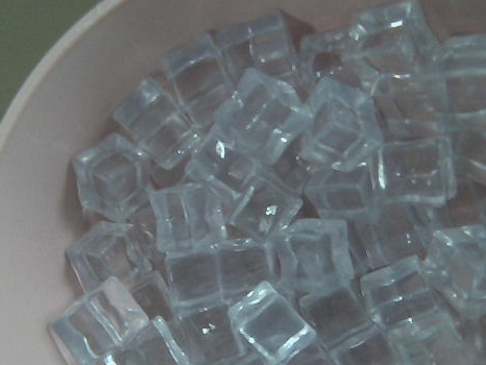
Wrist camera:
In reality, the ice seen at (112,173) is 3.0 cm wide.
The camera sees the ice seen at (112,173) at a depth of 18.0 cm.
